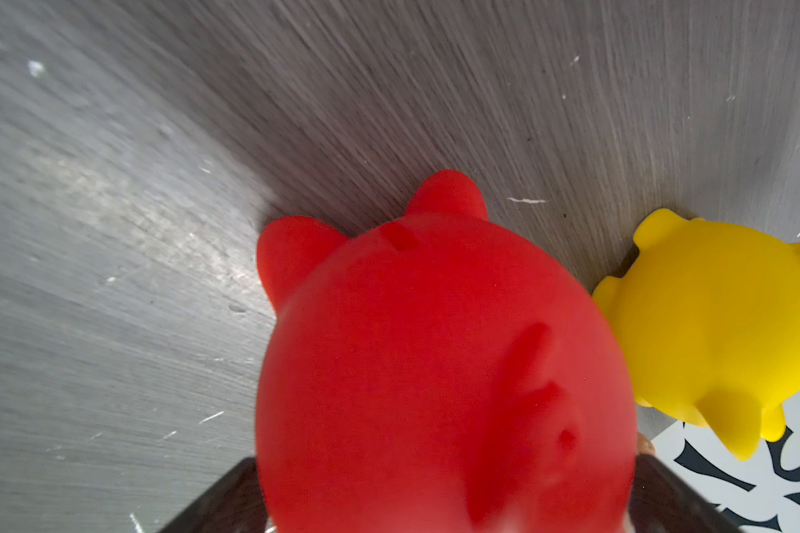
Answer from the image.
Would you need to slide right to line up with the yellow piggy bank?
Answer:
yep
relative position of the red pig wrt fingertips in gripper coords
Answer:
1mm right, 34mm up, 10mm back
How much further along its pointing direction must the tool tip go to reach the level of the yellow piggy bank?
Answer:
91mm
